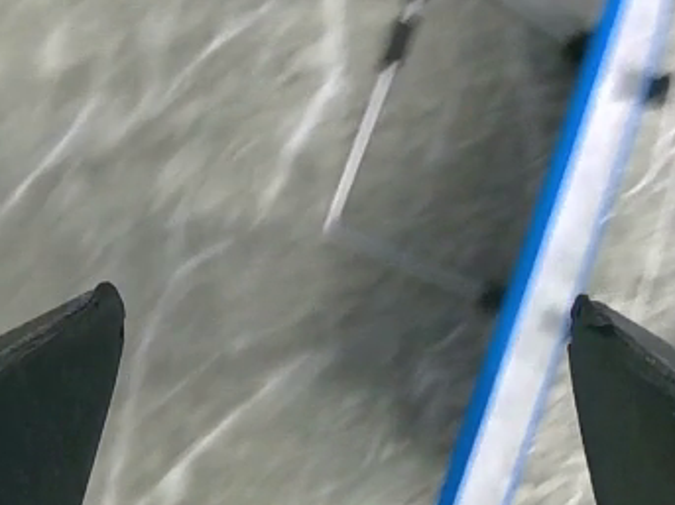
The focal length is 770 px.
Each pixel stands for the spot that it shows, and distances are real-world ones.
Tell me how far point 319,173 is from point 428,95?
72 mm

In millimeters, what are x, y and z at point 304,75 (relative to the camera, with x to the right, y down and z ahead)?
(-15, -81, 351)

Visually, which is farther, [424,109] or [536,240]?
[424,109]

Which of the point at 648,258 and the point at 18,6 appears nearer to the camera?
the point at 18,6

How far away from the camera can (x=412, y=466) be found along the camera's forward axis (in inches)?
16.15

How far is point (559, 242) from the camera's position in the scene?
25.2cm

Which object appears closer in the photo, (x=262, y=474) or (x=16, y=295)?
(x=16, y=295)

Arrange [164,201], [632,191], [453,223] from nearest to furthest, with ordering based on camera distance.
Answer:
[164,201]
[453,223]
[632,191]

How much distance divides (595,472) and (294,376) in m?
0.25

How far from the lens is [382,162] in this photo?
1.236 ft

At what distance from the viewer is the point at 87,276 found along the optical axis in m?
0.32

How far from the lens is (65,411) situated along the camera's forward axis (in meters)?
0.13

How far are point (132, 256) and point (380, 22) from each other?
0.16 m

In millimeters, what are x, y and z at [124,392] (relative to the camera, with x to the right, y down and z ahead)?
(-90, 59, 333)

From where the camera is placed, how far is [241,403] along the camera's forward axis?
35.9cm

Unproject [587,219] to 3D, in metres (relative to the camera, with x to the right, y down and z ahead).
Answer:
(0.109, -0.015, 0.330)

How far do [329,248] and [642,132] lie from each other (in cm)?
22.2

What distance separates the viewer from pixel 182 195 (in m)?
0.33

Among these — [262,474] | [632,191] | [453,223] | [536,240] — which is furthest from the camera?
[632,191]

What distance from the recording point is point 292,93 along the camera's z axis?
349 millimetres

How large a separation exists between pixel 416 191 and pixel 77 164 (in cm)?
16.3

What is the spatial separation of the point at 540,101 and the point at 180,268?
217 millimetres

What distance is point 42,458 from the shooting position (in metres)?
0.12
